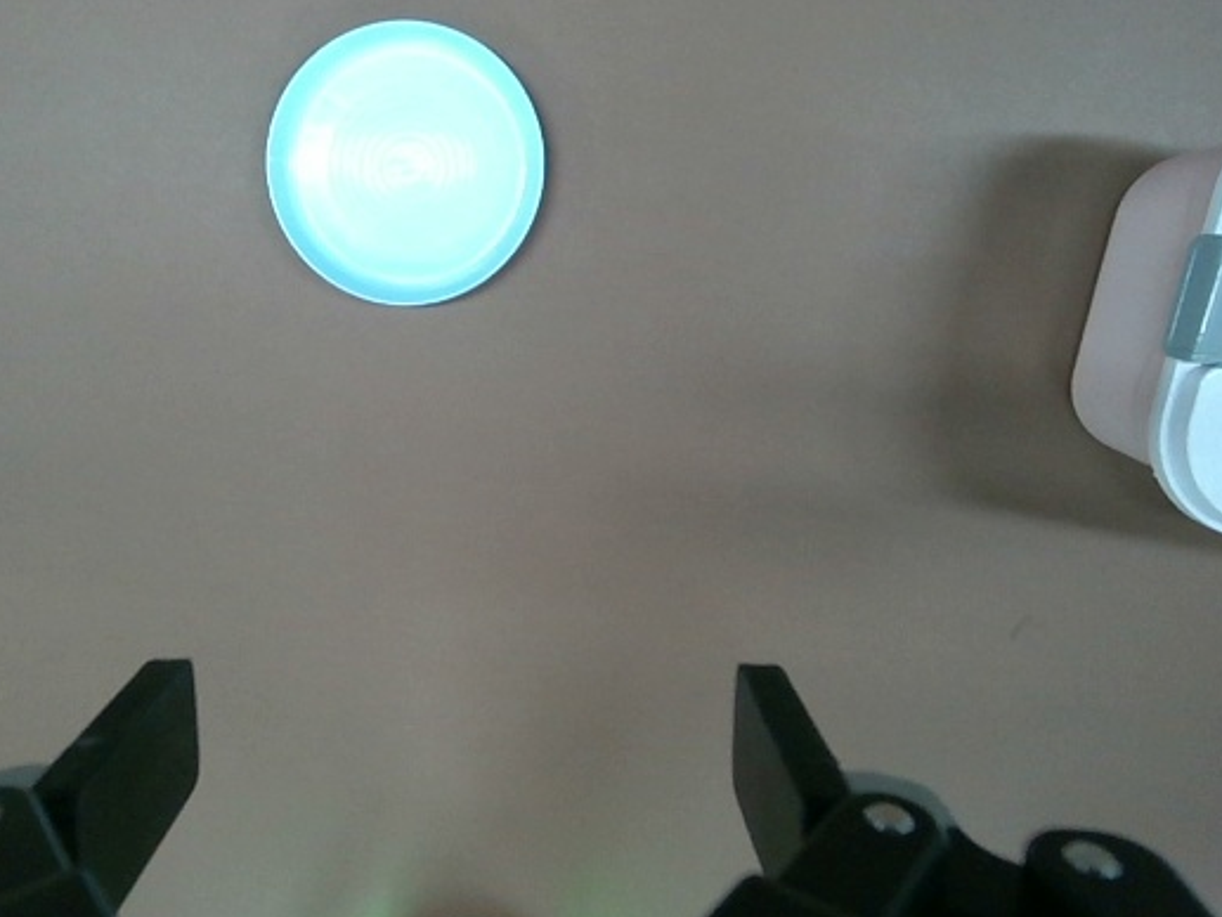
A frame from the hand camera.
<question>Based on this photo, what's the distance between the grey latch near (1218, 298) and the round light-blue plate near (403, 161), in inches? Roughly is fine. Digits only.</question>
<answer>18</answer>
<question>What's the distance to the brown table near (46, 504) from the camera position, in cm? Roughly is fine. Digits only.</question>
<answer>67</answer>
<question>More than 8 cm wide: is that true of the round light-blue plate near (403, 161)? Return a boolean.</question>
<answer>True</answer>
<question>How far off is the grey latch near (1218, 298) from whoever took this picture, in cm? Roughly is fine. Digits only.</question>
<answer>46</answer>
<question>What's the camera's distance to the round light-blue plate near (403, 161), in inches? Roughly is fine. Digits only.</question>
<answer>24</answer>
